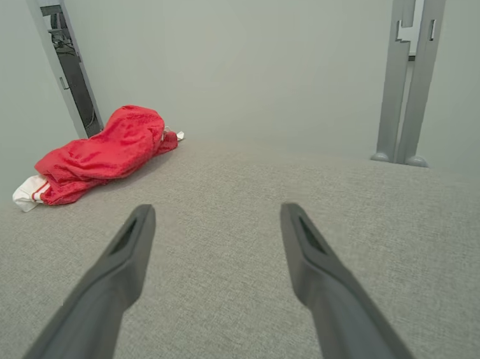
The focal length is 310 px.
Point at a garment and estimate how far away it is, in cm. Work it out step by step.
Position in the image: (97, 157)
Edge pixels: (16, 205), (162, 119)
Span in pixels = √((162 − 16)² + (205 − 119)²) = 169 px
Physical span ≈ 24.6 cm
Distance from the camera = focal length × physical span / span in pixels = 310 × 24.6 / 169 = 45.1 cm
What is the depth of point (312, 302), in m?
0.081
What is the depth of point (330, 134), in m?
0.729
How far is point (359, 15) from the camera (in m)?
0.586
